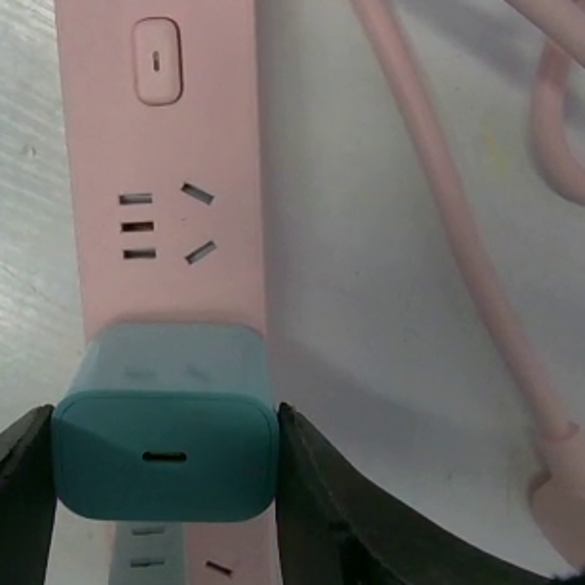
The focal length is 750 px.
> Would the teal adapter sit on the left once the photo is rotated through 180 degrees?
no
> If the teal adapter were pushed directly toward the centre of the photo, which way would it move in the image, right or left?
right
